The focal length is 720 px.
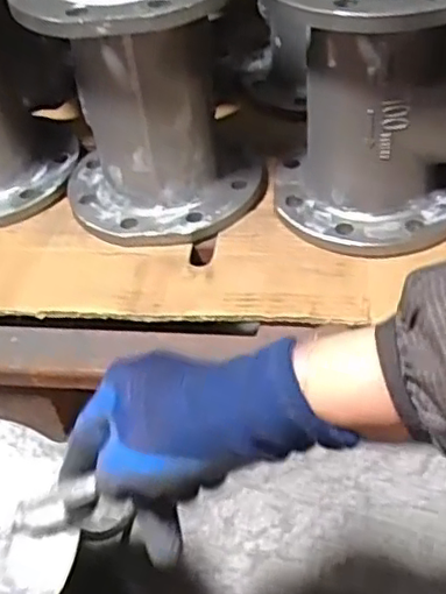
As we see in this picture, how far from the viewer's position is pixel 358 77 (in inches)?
24.34

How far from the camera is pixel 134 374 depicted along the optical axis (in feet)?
1.189

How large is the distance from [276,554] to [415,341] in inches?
16.23

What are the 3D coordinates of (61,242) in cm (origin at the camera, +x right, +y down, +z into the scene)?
(-16.8, -5.7, 74.8)

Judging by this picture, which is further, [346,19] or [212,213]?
[212,213]

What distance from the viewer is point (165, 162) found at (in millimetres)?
715

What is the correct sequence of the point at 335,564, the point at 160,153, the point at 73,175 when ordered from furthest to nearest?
the point at 73,175
the point at 160,153
the point at 335,564

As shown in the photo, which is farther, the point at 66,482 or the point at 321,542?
the point at 321,542

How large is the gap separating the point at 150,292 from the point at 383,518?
0.984ft

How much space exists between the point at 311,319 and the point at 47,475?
0.930 ft

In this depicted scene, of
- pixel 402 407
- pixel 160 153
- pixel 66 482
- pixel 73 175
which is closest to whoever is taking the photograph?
pixel 402 407

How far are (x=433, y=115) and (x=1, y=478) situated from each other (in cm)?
46.7

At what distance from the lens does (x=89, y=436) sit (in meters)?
0.383

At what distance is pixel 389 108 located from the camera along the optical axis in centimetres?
63.1

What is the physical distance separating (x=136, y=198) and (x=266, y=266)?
0.513ft

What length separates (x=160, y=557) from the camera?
0.389m

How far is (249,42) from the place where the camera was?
98.4 centimetres

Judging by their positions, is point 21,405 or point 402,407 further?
point 21,405

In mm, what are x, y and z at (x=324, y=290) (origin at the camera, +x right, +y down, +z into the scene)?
(95, -6, 671)

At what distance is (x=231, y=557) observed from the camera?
0.659 m

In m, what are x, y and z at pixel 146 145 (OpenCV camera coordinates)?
(-0.075, -0.149, 0.697)

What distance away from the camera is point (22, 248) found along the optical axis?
74.9cm

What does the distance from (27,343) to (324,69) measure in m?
0.370
